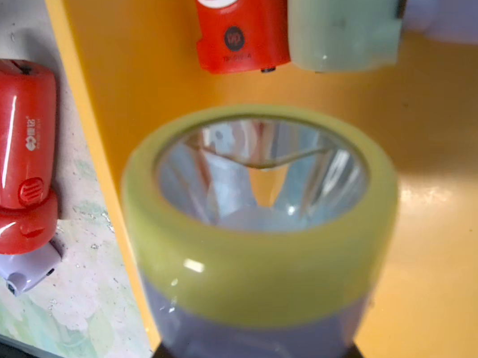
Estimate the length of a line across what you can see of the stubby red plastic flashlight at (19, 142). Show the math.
True span ≈ 12.4 cm
Opposite edges: (18, 253), (20, 60)
Span in pixels = √((20 − 18)² + (253 − 60)²) = 193 px
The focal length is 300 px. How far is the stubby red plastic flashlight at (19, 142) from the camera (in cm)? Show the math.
Distance from the camera = focal length × true span / span in pixels = 300 × 12.4 / 193 = 19.3 cm
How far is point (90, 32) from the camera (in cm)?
9.1
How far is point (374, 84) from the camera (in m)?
0.124
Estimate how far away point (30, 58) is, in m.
0.204
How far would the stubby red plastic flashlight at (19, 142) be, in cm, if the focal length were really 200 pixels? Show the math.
Distance from the camera = focal length × true span / span in pixels = 200 × 12.4 / 193 = 12.8 cm
